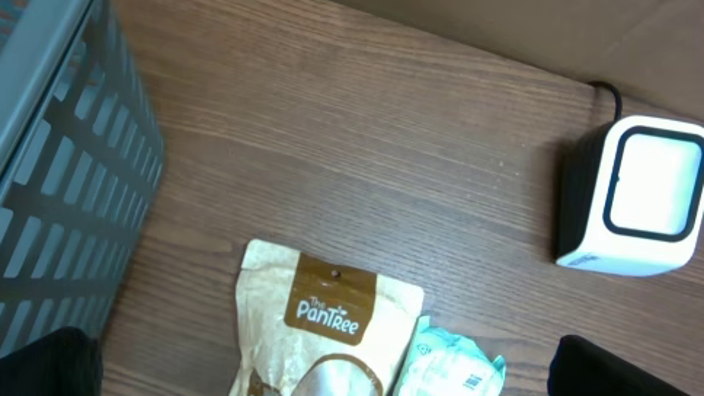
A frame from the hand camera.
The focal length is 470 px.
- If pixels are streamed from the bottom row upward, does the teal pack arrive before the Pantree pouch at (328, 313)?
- Yes.
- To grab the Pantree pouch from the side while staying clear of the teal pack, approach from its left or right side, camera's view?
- Left.
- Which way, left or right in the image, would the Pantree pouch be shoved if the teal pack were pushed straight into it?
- Left.
